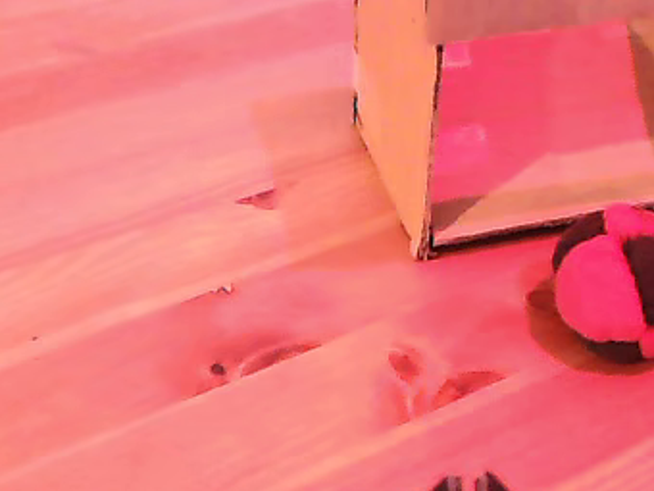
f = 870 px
**Judging from the image, how far is the point at (327, 12) from the footbag seen at (629, 282)? Use cm.**
about 27.6 cm

**the point at (506, 178) further from lens than the footbag seen at (629, 282)
Reply YES or NO.**
YES

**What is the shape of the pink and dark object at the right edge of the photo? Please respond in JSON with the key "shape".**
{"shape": "round"}

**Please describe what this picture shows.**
The picture shows a wooden surface under a strong pink tint, with part of an open cardboard structure and a two-toned ball beside it.

**how far the point at (324, 51) from the point at (464, 439)
Use cm.**
about 25.7 cm

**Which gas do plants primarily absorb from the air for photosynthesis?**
Plants primarily absorb carbon dioxide for photosynthesis.

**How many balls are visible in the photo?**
There is one ball visible.

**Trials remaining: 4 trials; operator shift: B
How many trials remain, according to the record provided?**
There are 4 trials remaining.

